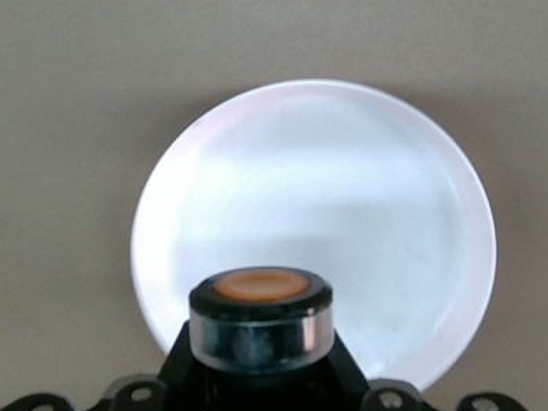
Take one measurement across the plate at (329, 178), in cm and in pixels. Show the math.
Actual size ≈ 18.3 cm
Edges: (140, 199), (495, 252)
Size in the image = √((495 − 140)² + (252 − 199)²) = 359 px
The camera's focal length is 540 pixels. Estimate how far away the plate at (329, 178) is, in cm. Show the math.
Distance from the camera = focal length × actual size ÷ size in the image = 540 × 18.3 ÷ 359 = 27.5 cm
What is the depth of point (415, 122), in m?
0.268
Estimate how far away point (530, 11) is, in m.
0.265
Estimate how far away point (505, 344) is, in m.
0.303
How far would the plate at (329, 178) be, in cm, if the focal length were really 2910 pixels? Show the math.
Distance from the camera = focal length × actual size ÷ size in the image = 2910 × 18.3 ÷ 359 = 148.3 cm
